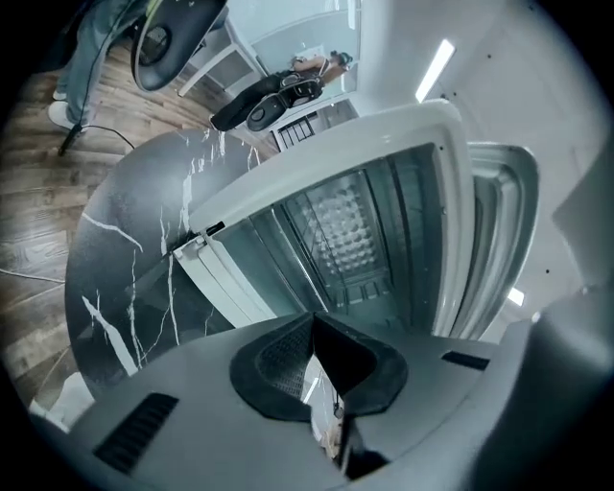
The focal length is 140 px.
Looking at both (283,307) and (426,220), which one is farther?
(283,307)

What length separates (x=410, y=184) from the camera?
12.6cm

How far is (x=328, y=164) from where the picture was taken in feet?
0.283

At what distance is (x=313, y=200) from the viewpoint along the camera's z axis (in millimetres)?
339

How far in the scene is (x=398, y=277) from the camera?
1.096ft

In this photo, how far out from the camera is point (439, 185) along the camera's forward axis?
0.087 meters

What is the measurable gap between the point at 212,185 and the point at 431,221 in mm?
281

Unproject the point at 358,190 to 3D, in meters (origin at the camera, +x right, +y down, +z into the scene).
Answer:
(0.110, -0.121, 0.312)

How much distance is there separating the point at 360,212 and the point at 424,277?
212 millimetres

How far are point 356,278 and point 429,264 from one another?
287mm

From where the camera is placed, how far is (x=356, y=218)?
34.1cm

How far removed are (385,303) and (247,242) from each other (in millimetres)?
329

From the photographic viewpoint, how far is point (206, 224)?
4.57 inches

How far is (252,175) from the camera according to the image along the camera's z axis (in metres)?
0.092

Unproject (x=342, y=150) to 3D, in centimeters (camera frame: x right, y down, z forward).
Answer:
(2.0, -5.8, 8.0)

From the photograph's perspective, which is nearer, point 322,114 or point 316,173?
point 316,173

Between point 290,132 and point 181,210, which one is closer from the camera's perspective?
point 181,210
